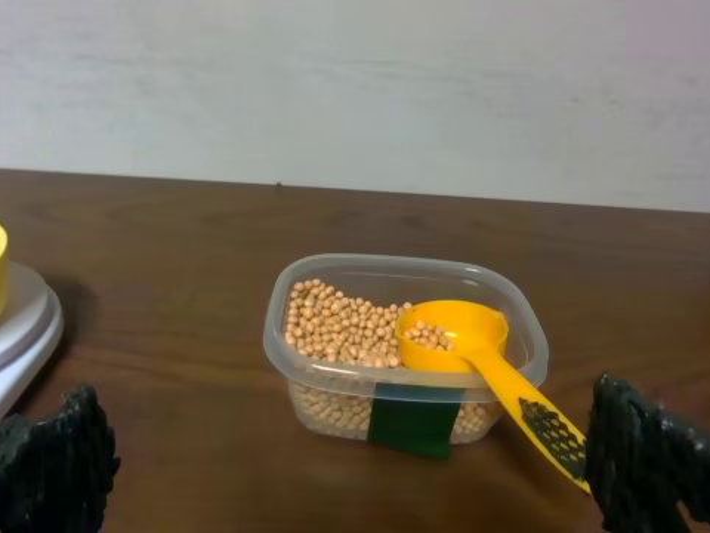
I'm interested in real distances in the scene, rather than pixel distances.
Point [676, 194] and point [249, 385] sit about 61.4 centimetres from each other.
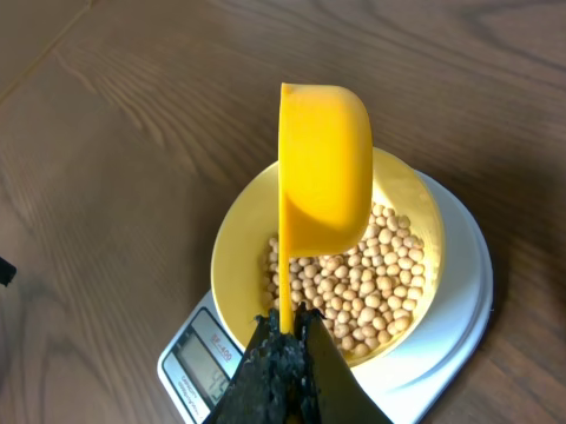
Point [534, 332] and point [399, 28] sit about 27.2 centimetres from each other.
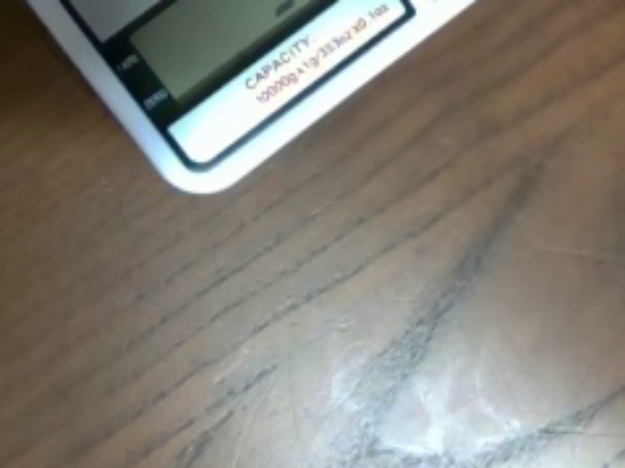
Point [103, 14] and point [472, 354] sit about 13.3 centimetres from each other.
